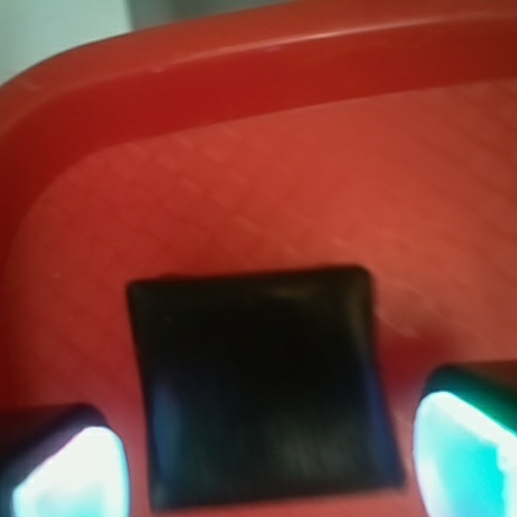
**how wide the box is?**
0.040 meters

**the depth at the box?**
0.066 meters

